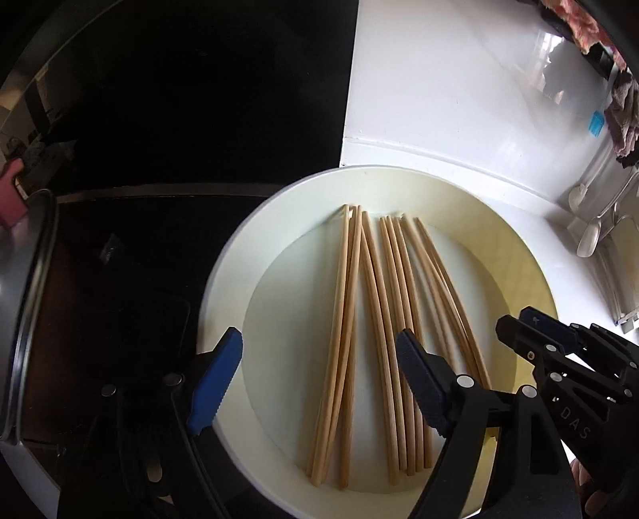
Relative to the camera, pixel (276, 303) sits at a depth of 19.2 cm.
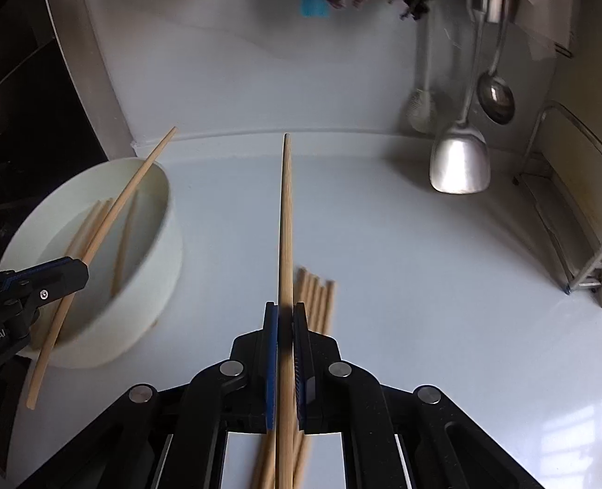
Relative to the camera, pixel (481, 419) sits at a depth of 17.8 cm.
